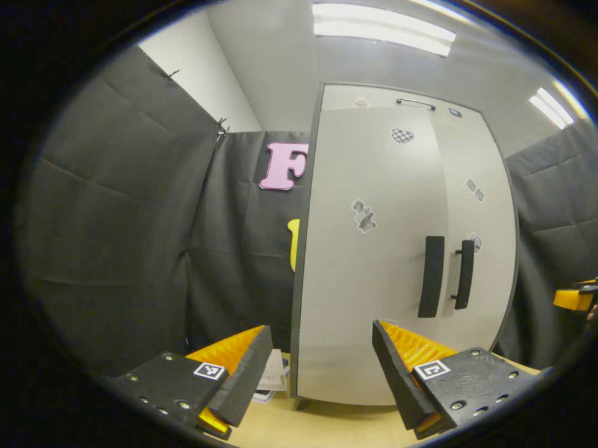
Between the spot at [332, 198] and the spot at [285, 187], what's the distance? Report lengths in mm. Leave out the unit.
876
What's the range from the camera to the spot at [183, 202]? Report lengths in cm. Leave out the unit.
113.9
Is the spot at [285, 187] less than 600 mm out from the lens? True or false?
false
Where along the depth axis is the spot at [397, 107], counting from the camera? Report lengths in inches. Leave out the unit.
17.2
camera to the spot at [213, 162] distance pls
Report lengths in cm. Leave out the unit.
136.3
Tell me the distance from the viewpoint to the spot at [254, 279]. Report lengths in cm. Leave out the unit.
111.8
